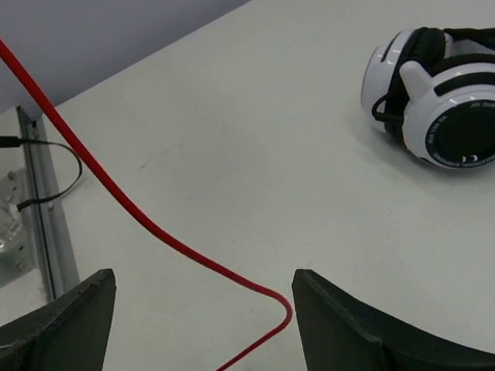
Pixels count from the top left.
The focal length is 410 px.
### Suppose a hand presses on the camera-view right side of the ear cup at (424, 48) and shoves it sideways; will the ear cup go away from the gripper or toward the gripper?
toward the gripper

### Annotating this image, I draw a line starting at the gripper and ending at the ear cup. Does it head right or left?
right

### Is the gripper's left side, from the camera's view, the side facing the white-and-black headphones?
no

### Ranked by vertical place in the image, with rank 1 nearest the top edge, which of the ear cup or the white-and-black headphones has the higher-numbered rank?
the white-and-black headphones

